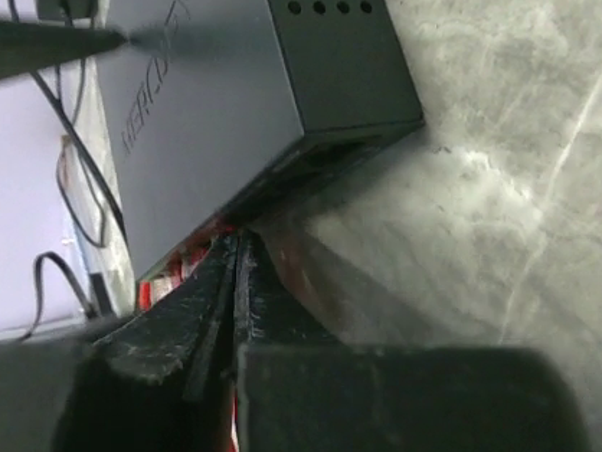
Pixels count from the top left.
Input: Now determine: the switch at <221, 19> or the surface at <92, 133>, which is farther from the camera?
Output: the surface at <92, 133>
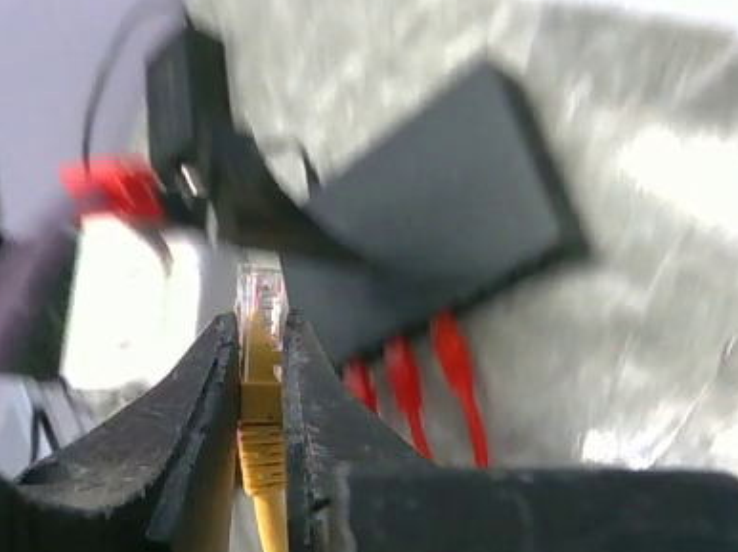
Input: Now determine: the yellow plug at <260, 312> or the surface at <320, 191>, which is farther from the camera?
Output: the surface at <320, 191>
